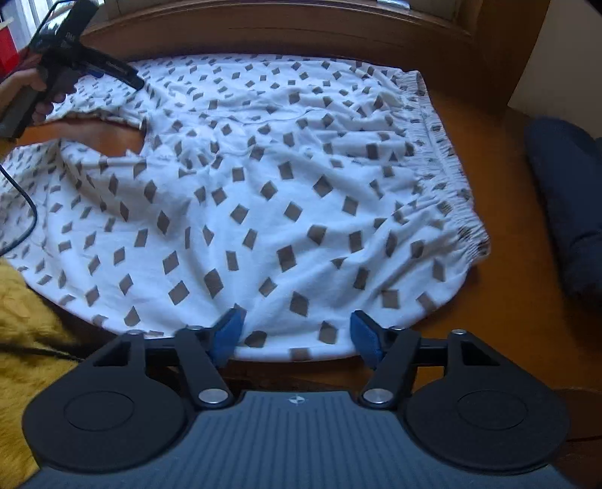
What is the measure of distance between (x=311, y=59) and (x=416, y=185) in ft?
0.90

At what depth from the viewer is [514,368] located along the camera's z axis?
0.180 feet

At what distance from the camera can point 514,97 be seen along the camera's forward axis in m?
0.32

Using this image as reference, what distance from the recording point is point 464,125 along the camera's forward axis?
291 millimetres

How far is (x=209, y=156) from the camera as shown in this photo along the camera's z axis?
22.3 centimetres

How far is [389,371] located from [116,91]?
489mm

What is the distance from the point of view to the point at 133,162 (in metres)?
0.20

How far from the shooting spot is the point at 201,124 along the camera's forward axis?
0.26 meters

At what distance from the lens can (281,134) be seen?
0.777 feet

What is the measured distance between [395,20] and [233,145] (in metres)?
0.33

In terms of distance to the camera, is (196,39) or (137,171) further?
(196,39)

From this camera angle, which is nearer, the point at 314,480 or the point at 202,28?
the point at 314,480

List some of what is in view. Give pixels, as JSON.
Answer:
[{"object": "patterned shorts", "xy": [263, 180]}, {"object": "bench", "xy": [489, 301]}]

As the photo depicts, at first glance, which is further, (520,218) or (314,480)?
(520,218)

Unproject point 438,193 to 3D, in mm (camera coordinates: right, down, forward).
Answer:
(114, -45, 204)

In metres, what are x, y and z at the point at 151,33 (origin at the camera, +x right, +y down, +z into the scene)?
(-0.267, -0.394, 0.346)

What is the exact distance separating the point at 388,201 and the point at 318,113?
116 millimetres

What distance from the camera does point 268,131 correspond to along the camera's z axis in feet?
0.79
